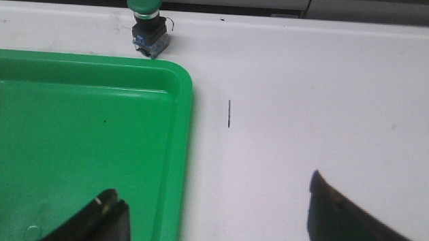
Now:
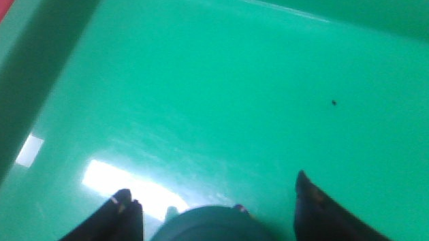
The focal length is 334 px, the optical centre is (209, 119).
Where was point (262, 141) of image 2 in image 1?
[72, 145]
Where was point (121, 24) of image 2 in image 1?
out of view
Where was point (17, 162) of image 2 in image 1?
out of view
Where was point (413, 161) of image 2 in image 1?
[141, 137]
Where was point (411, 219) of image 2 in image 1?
[141, 160]
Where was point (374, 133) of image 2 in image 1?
[124, 130]
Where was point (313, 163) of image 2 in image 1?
[97, 148]
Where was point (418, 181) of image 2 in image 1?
[143, 145]
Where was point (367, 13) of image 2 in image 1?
[115, 80]
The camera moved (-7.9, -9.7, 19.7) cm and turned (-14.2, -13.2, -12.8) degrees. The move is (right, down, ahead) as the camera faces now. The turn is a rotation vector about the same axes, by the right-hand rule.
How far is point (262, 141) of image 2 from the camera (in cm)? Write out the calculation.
In image 1: (72, 145)
Lens distortion: small
With the camera's turn undone = (72, 145) rotated by (14.2, 13.2, 12.8) degrees = (160, 41)
Shift in x = 160 − 262 = -102 px
Pixels from centre = 160 − 209 = -49 px
Depth = (focal length × move right − pixels from centre × move ahead) / shift = (334 × (-7.9) − (-49) × 19.7) / (-102) = (-2638.6 − (-965.3)) / (-102) = -1673.3 / (-102) = 16.4 cm
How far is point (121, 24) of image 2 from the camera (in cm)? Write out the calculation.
In image 1: out of view, so can't triangulate
Depth by eye ≈ 19.7 cm
